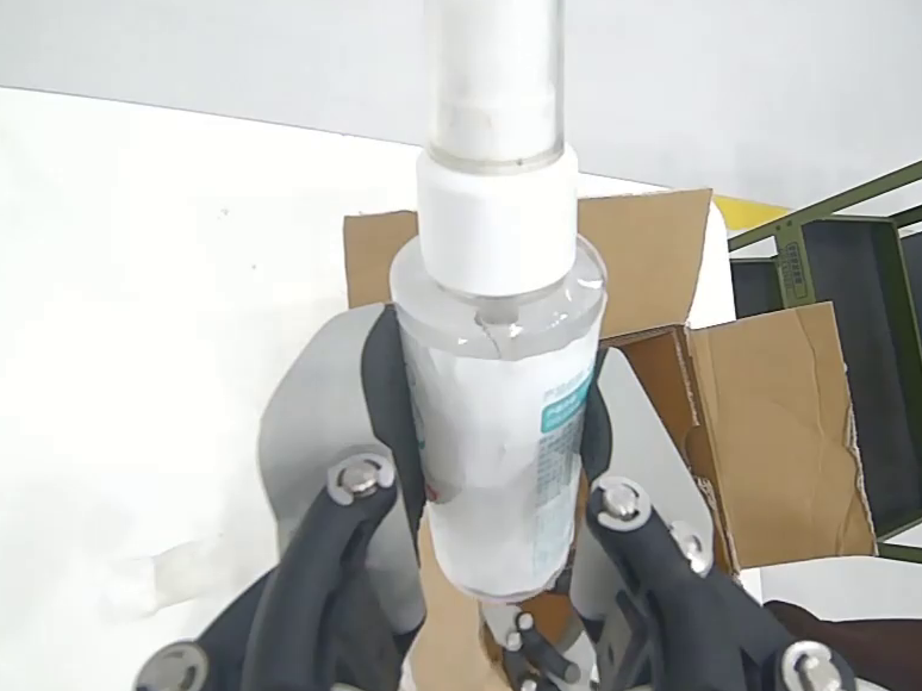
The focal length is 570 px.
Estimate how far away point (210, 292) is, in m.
0.50
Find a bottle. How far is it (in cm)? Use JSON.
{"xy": [497, 286], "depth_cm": 9.3}
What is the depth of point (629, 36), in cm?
163.0
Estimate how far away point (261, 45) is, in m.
1.16
